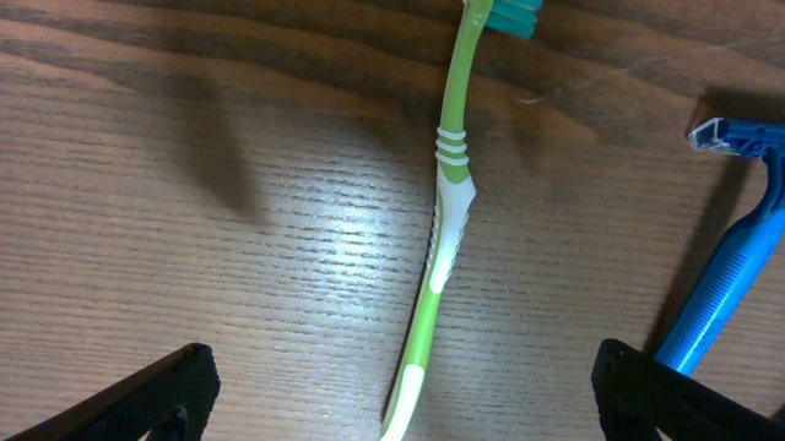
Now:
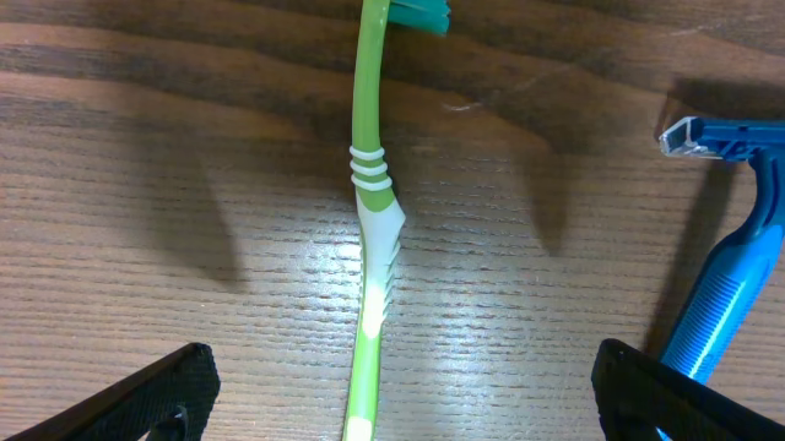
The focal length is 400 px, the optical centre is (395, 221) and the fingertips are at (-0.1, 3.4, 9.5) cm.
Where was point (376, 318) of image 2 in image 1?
[441, 277]
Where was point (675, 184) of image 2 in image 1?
[698, 175]
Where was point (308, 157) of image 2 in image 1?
[396, 135]
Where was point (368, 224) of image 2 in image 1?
[446, 194]
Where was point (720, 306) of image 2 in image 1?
[730, 278]
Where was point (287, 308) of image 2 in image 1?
[359, 267]
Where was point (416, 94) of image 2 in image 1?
[493, 87]
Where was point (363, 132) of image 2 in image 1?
[451, 115]
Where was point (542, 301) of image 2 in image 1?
[577, 272]
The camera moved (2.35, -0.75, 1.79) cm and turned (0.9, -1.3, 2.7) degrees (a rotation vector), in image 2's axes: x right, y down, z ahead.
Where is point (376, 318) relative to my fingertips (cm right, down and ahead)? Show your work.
Same point in image 1: (441, 277)
Lens distortion: small
Corrected for the turn = (441, 277) rotated by (-0.9, 1.3, -2.7) degrees = (453, 281)
Shift in x = 453 - 376 = 77 px
Pixels from centre = 453 - 395 = 58 px
Depth = (focal length * move right - pixels from centre * move ahead) / shift = (400 * 2.35 - 58 * 1.79) / 77 = (940 - 103.82) / 77 = 836.18 / 77 = 10.9 cm
Right of the camera = (x - centre x) * depth / focal length = (376 - 395) * 10.9 / 400 = -0.5 cm
Down from the camera = (y - centre y) * depth / focal length = (318 - 221) * 10.9 / 400 = 2.6 cm
From the fingertips = (right, down, depth) - fingertips = (-0.5, 2.6, 10.9) - (-0.1, 3.4, 9.5) = (-0.4, -0.8, 1.4) cm
Between the fingers? no
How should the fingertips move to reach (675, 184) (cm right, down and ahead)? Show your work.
Same point in image 1: (698, 175)
Lens distortion: small, but the shift is too small to rely on once the turn is undone
Estimated depth: about 10.5 cm
Right of the camera = (x - centre x) * depth / focal length = (675 - 395) * 10.5 / 400 = 7.3 cm
Down from the camera = (y - centre y) * depth / focal length = (184 - 221) * 10.5 / 400 = -1.0 cm
From the fingertips = (right, down, depth) - fingertips = (7.3, -1.0, 10.5) - (-0.1, 3.4, 9.5) = (7.4, -4.4, 1.0) cm
Between the fingers? no
